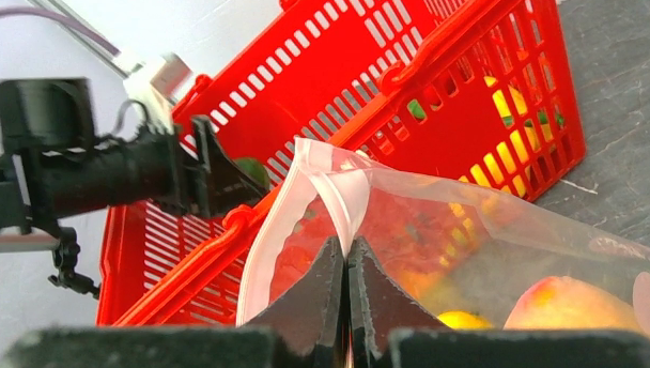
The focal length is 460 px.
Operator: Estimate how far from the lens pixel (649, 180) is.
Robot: around 39.7 centimetres
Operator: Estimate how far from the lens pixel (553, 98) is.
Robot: around 38.3 centimetres
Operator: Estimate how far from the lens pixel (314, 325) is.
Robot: around 7.9 centimetres
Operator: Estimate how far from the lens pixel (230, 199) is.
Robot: around 47.9 centimetres
